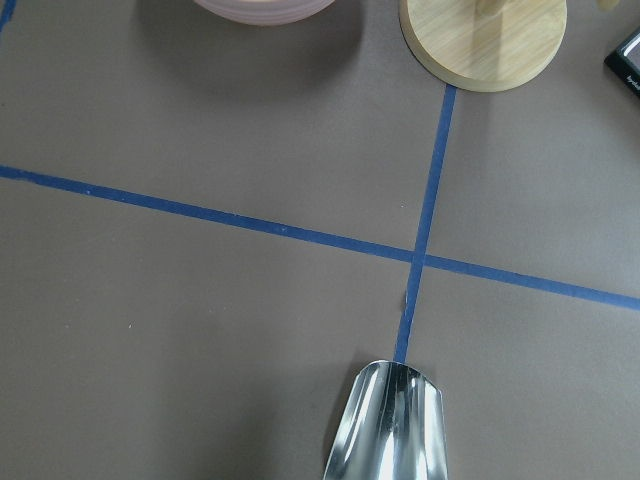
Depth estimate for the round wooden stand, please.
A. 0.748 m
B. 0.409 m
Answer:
B
